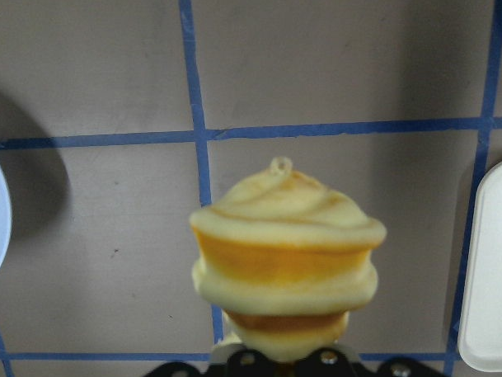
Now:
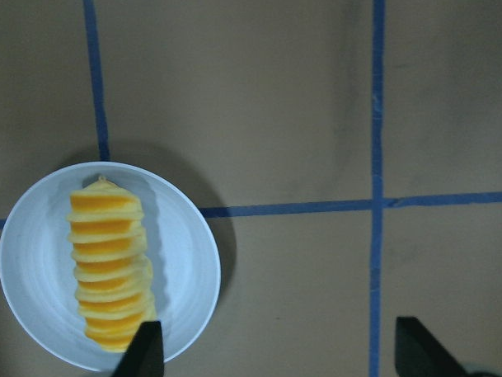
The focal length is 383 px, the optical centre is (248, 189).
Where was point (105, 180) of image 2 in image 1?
out of view
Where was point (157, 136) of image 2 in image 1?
out of view
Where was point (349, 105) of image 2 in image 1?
[158, 25]
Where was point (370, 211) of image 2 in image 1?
[194, 143]
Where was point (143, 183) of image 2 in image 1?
out of view
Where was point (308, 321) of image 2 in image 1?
[146, 253]
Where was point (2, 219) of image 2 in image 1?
out of view
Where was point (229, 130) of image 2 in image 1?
[37, 56]
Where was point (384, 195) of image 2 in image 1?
[206, 127]
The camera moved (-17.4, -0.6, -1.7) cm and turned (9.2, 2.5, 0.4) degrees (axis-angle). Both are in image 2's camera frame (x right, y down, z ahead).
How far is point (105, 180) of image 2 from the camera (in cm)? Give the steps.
Match in image 1: out of view, so can't triangulate
Depth by eye: about 33.4 cm
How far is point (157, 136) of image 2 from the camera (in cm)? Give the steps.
Match in image 1: out of view, so can't triangulate
Depth by eye: about 34.5 cm
